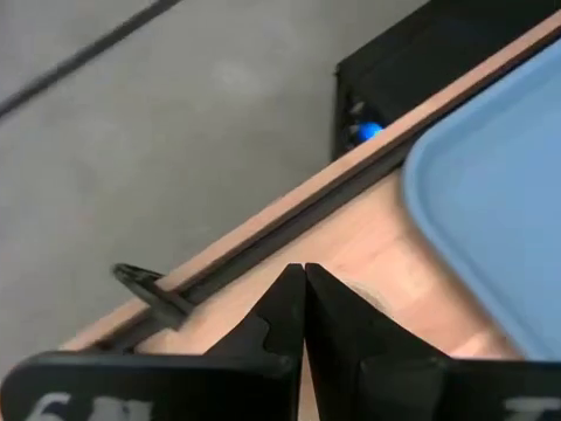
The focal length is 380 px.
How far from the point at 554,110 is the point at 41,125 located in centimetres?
143.8

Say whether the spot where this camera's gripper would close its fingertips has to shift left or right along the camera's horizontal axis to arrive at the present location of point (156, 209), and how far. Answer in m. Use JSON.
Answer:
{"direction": "left", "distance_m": 0.393}

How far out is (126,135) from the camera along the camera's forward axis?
4.061 feet

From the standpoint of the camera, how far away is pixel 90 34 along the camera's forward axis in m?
1.353

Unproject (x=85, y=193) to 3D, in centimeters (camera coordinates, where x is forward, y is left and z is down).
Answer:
(119.2, 62.8, -5.5)

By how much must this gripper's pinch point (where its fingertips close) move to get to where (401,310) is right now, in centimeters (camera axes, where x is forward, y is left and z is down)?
(19.9, -9.2, 6.1)

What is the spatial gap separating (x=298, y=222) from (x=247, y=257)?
5.2 cm

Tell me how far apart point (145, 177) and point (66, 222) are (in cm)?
29.0

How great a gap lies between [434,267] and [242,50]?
117.5cm

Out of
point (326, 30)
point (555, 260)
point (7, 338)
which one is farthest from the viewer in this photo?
point (326, 30)

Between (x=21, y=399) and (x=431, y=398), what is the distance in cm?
4.0

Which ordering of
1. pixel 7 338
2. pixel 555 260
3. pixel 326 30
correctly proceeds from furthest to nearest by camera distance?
pixel 326 30
pixel 7 338
pixel 555 260

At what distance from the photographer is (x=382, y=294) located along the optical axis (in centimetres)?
31.3

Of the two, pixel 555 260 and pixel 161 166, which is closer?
pixel 555 260

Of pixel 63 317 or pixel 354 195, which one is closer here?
pixel 354 195

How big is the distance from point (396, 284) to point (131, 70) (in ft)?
4.248

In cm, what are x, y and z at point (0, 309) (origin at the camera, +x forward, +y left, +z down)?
(111.6, 86.0, 30.3)

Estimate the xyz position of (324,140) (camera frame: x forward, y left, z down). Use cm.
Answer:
(118.5, -13.5, -21.6)

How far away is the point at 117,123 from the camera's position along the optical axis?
49.31 inches

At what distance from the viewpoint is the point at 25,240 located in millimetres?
1163

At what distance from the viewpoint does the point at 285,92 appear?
1.237 metres

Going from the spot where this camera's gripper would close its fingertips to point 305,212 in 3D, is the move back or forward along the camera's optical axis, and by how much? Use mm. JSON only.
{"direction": "forward", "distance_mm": 214}

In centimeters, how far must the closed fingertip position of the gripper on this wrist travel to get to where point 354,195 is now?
23.7

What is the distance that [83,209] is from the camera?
117.6 centimetres

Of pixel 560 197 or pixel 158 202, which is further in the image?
pixel 158 202

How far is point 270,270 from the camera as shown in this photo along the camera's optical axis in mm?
322

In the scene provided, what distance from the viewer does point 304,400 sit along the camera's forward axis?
29.1 centimetres
